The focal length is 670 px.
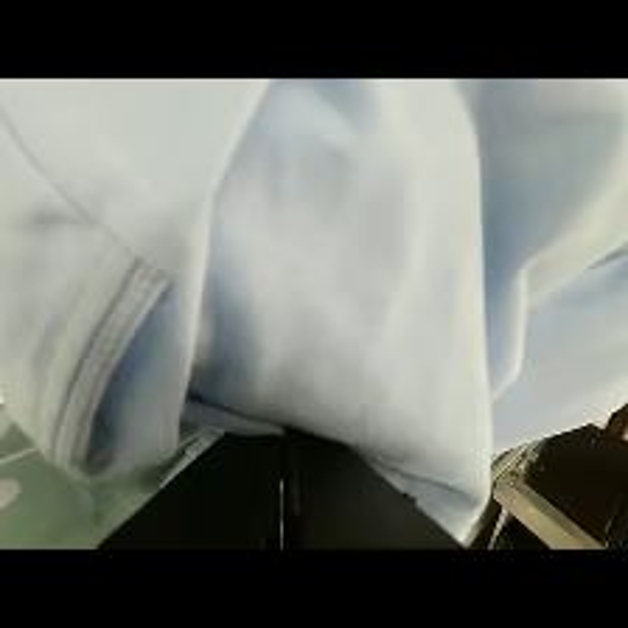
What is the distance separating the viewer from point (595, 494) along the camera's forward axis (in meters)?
0.520

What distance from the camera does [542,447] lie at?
55.3 centimetres

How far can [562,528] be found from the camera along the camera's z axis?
0.493 metres
